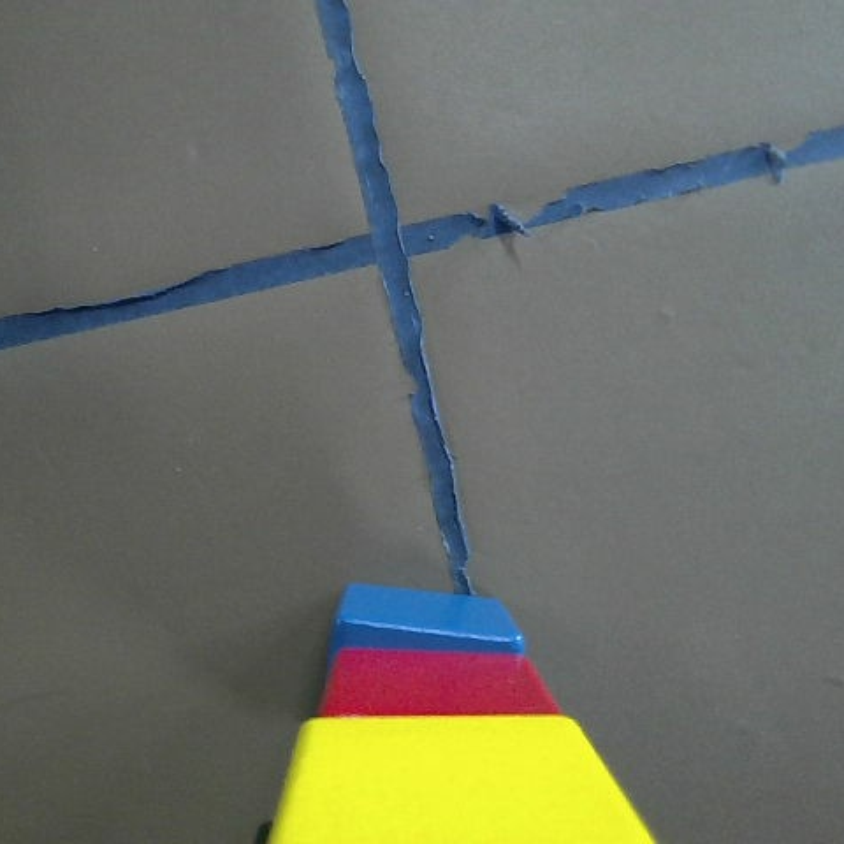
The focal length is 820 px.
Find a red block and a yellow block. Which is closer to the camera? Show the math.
Red block: pixel (370, 681), depth ≈ 17.3 cm
Yellow block: pixel (456, 778), depth ≈ 12.8 cm
Depths: 12.8 < 17.3
Closer to the camera: yellow block
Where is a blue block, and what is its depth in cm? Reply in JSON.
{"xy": [377, 616], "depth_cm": 21.4}
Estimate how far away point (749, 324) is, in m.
0.26
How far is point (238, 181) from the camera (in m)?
0.26
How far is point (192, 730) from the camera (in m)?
0.26
